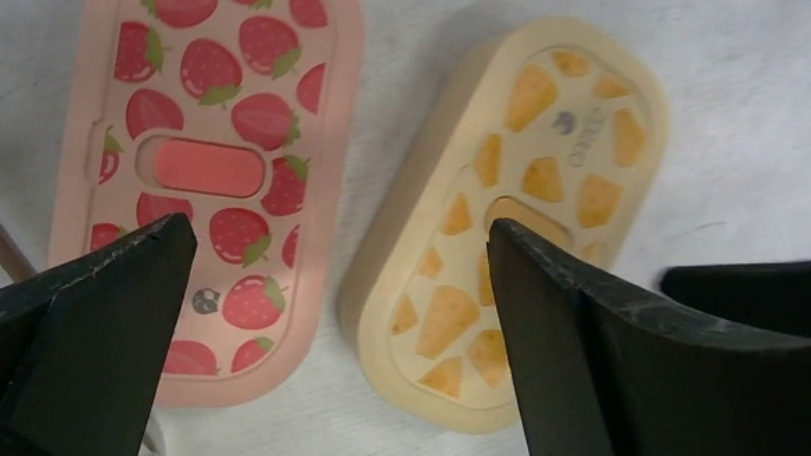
how far ahead along the gripper direction is the pink tray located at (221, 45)
(Unit: centimeters) Leave out the unit.

8.1

Is the pink tray leftward or rightward of the gripper?

left

